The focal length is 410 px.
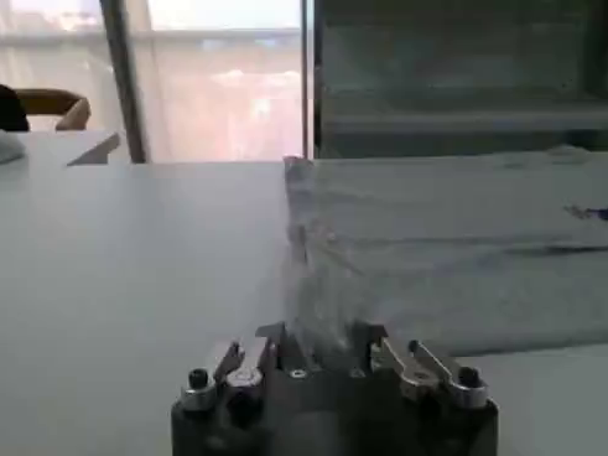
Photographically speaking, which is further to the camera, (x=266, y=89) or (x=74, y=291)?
(x=266, y=89)

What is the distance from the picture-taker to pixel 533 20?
1287 millimetres

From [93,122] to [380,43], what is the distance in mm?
1155

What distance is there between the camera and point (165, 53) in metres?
1.510

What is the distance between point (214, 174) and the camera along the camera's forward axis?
1.576 feet

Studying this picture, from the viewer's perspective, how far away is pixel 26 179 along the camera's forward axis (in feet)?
1.565

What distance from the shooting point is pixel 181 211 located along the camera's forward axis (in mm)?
386

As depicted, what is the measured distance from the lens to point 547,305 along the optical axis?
25.0 cm

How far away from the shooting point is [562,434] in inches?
6.74

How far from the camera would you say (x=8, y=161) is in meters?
0.541

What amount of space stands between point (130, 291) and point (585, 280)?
0.995 feet

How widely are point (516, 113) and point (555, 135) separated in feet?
1.505

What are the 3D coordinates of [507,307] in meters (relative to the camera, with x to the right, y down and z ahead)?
(0.123, 0.048, 0.248)

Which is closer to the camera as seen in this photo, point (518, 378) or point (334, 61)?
point (518, 378)

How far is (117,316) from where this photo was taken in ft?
0.807

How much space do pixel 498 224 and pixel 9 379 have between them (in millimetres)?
352

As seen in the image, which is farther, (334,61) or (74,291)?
(334,61)

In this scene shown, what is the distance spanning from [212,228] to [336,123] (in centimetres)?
73.4

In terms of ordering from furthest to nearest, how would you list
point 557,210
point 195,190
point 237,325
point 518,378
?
point 195,190
point 557,210
point 237,325
point 518,378

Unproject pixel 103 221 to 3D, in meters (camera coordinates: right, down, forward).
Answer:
(-0.183, -0.006, 0.368)

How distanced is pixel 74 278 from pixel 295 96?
4.550ft

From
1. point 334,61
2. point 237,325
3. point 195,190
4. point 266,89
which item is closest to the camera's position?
point 237,325

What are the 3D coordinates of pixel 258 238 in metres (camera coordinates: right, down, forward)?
(-0.038, 0.009, 0.336)
